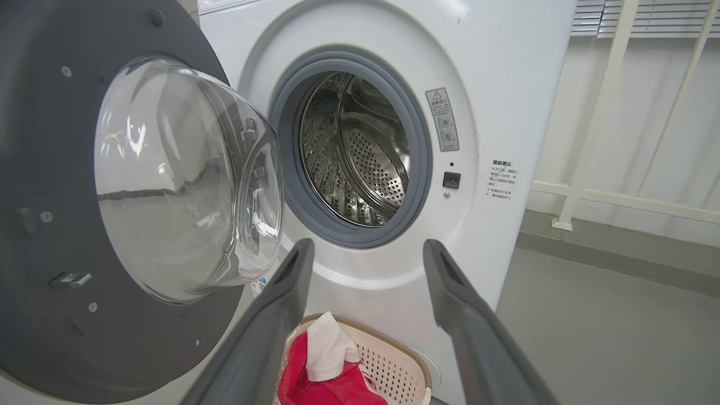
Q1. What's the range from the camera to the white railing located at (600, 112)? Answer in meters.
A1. 0.87m

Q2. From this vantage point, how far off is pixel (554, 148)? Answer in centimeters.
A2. 107cm

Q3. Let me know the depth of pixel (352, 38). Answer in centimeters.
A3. 39cm

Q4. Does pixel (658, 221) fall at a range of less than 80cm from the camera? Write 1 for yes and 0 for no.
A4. 0

